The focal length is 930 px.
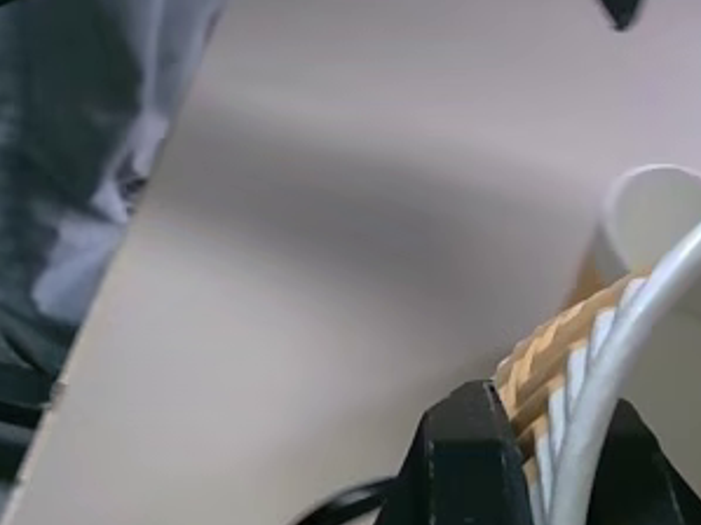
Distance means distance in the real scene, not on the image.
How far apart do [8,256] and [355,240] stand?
623mm

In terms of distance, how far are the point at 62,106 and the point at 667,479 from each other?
0.797m

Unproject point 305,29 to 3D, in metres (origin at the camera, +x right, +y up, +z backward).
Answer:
(-0.021, 0.118, -0.476)

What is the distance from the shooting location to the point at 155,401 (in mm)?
331

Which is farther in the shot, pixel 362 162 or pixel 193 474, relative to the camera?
pixel 362 162

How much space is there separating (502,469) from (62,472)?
266mm

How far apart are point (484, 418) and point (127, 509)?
253mm

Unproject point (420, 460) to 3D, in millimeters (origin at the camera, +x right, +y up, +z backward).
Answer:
(6, -16, -72)

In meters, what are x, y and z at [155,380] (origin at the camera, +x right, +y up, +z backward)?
(-0.069, -0.043, -0.336)

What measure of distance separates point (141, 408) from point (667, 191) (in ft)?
0.677

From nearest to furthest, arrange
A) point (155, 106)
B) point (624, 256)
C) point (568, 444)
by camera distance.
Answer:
1. point (568, 444)
2. point (624, 256)
3. point (155, 106)

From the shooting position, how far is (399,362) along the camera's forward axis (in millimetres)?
363

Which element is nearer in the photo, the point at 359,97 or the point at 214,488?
the point at 214,488

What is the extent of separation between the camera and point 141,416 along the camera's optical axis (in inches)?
12.84

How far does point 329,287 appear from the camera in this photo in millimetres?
379

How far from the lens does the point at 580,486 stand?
6.5 centimetres

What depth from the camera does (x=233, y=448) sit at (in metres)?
0.326

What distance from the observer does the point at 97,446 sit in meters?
0.316

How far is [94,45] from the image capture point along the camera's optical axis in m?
0.769

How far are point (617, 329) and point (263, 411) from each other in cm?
27.8

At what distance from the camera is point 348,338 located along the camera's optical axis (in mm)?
365

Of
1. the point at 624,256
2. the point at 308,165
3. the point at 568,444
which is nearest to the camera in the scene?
the point at 568,444

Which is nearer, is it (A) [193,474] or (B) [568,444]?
(B) [568,444]
